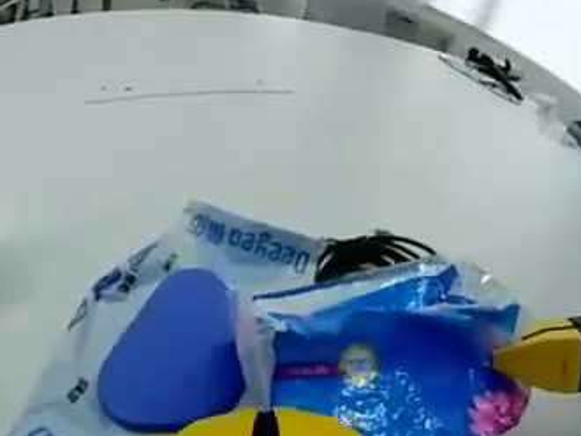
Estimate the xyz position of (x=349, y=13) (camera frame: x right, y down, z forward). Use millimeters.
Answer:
(304, -1017, 1632)

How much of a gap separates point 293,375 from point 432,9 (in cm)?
305.7

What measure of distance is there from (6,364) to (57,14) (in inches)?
110.67

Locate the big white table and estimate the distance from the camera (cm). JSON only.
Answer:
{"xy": [395, 127], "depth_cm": 54.3}

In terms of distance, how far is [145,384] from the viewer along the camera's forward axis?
0.552 feet

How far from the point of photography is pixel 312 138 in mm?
440

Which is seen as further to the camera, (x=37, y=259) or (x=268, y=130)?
(x=268, y=130)

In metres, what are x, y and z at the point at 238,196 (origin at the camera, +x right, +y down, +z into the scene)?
(-0.045, -0.019, 0.320)

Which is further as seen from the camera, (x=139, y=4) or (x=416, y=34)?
(x=139, y=4)

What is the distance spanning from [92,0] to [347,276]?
288.8 cm

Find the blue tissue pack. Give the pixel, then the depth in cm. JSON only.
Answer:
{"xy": [386, 371], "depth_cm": 14.5}

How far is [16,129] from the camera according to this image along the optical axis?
0.322 meters

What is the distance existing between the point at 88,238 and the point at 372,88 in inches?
23.11

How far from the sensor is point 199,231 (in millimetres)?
258

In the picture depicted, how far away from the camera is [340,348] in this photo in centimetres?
14.2

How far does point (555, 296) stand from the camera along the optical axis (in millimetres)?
337

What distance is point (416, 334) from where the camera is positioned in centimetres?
15.4

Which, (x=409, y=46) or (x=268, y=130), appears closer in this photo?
(x=268, y=130)

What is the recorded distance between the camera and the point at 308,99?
536 mm
